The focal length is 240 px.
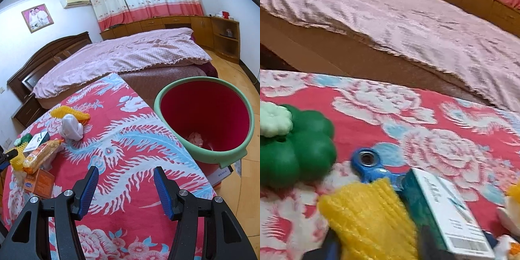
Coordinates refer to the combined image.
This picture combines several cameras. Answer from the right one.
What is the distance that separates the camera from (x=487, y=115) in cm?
38.9

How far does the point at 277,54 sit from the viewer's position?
112.0cm

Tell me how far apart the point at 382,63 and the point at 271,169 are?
693mm

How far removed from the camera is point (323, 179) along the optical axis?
0.661 ft

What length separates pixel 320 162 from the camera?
19.1 centimetres

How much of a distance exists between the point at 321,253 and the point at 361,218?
0.102 ft

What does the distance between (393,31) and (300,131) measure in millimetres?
744

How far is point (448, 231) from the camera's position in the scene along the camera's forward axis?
142 millimetres

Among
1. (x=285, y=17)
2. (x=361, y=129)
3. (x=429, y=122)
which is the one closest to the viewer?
(x=361, y=129)

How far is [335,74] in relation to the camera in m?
0.946

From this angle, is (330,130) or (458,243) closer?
(458,243)

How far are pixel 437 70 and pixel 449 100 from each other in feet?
1.272

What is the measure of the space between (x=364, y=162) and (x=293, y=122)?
75 millimetres

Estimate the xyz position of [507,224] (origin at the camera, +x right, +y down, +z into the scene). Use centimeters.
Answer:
(11.7, 8.8, 20.4)

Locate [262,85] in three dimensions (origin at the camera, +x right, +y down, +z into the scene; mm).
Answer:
(-165, -64, 283)

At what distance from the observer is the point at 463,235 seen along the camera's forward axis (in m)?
0.147

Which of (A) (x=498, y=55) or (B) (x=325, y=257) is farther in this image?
(A) (x=498, y=55)

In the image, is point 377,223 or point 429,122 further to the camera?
point 429,122

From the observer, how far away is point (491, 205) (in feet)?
0.771

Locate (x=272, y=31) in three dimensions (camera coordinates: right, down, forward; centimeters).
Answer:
(-57.9, -52.2, 105.7)

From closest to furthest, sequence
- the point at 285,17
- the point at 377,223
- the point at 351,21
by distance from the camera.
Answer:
the point at 377,223
the point at 351,21
the point at 285,17

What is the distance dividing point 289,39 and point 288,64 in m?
0.132

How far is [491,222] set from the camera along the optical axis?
21.7cm
